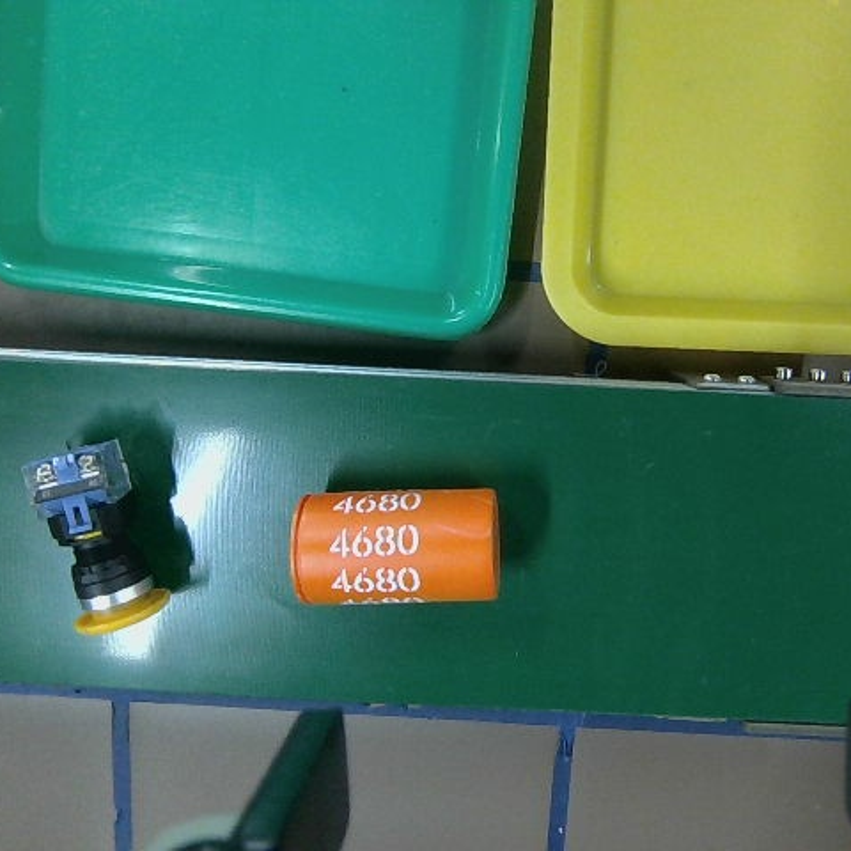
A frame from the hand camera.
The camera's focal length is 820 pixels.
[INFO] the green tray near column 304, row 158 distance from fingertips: 32.7 cm
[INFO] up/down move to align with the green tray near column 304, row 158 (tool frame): 16.5 cm up
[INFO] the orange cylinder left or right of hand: left
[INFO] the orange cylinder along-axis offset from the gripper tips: 16.9 cm
